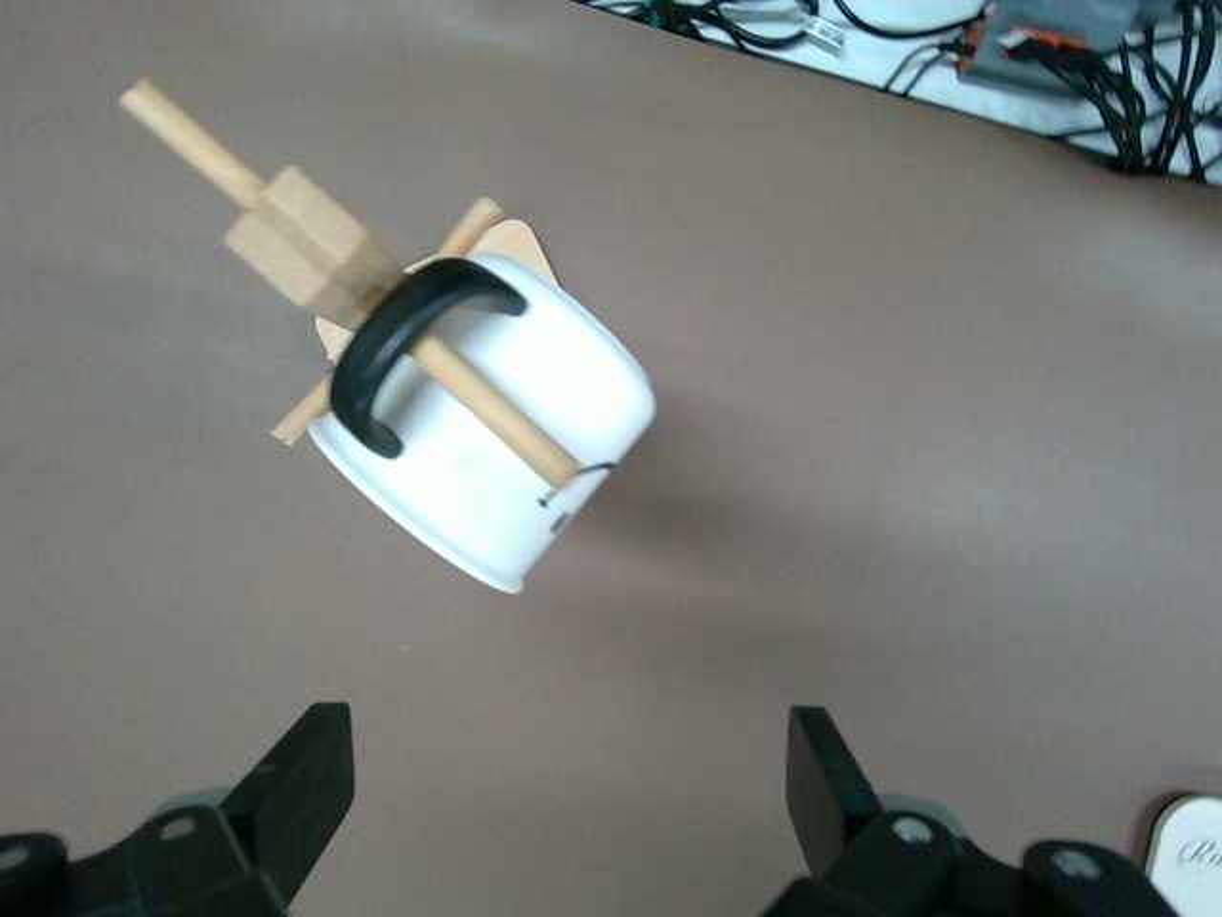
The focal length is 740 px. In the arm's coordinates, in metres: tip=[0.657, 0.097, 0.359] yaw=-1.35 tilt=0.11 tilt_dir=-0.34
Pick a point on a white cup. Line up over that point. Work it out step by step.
White cup: at (443, 478)
Spot straight below the gripper: (574, 557)
Offset right in the picture ≈ -0.038 m
Offset up in the picture ≈ 0.060 m
Picture right, in the arm's axes = (cos(yaw), sin(yaw)) = (cos(-1.35), sin(-1.35)) = (0.219, -0.976)
Picture up, in the arm's axes = (-sin(yaw), cos(yaw)) = (0.976, 0.219)
Move = offset right × picture right + offset up × picture up = -0.038 × (0.219, -0.976) + 0.060 × (0.976, 0.219) = (0.050, 0.050) m
Target = tip + move = (0.657, 0.097) + (0.050, 0.050) = (0.707, 0.147) m
Length of the move = √(0.050² + 0.050²) = 0.071 m
Lined up before the move (within 0.02 m)? 0.071 ≥ 0.02, so no
